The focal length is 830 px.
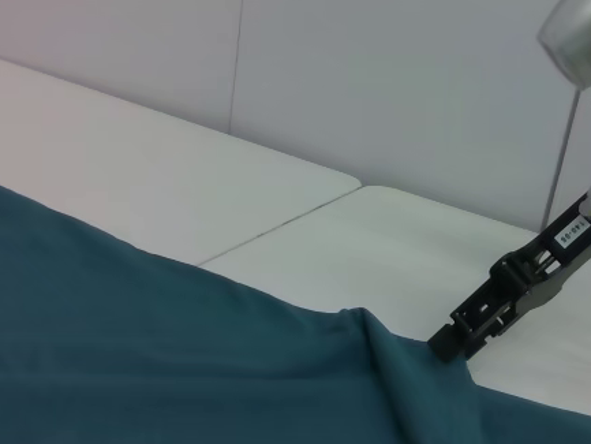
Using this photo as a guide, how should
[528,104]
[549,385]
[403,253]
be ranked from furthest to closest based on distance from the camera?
[528,104], [403,253], [549,385]

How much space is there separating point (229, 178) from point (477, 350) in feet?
1.216

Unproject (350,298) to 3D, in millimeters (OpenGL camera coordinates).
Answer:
(40, -57, -616)

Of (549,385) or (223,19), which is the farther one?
(223,19)

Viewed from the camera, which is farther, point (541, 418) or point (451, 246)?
point (451, 246)

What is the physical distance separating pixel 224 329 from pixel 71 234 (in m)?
0.165

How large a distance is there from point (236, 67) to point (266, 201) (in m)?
0.234

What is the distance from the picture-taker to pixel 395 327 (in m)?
0.582

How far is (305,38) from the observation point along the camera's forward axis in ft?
2.949

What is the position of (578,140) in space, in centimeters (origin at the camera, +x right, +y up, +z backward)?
(27.5, 8.0, -80.0)

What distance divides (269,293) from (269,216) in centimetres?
15.3

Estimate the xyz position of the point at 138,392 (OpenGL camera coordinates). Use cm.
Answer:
(-8.4, -9.2, -45.5)

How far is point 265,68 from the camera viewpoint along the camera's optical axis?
93.2cm

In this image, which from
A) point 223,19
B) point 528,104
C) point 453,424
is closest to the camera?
point 453,424

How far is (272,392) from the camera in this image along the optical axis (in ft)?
1.523

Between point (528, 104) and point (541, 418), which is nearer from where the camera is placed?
point (541, 418)

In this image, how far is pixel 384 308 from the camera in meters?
0.610

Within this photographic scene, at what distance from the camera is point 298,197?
80.2cm

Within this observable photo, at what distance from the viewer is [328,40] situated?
0.887 meters

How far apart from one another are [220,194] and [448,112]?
253 mm

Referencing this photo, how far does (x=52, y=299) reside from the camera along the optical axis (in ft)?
1.779

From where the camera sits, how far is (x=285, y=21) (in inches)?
35.58

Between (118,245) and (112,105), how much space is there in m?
0.412
